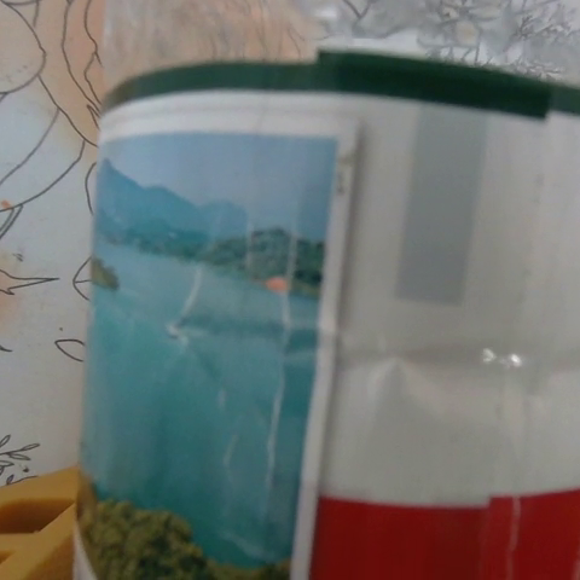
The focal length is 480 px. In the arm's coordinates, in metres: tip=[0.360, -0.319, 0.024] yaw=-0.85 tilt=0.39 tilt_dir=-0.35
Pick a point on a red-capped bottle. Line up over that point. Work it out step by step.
Red-capped bottle: at (384, 302)
Going straight down, the gripper lands at: (332, 434)
Error right in the image: about -0.009 m (measured parallel to the ground, though from here the point appears right of the landing spot)
Error up in the image: about 0.044 m
Image right, in the arm's axes = (cos(yaw), sin(yaw)) = (cos(-0.85), sin(-0.85)) = (0.660, -0.751)
Image up, in the arm's axes = (-sin(yaw), cos(yaw)) = (0.751, 0.660)
Move = error right * image right + error up * image up = -0.009 * (0.660, -0.751) + 0.044 * (0.751, 0.660) = (0.027, 0.036) m
Target = tip + move = (0.360, -0.319) + (0.027, 0.036) = (0.387, -0.283) m
Distance to move = sqrt(0.027^2 + 0.036^2) = 0.045 m
Lined up before the move (within 0.02 m)? 0.045 >= 0.02, so no
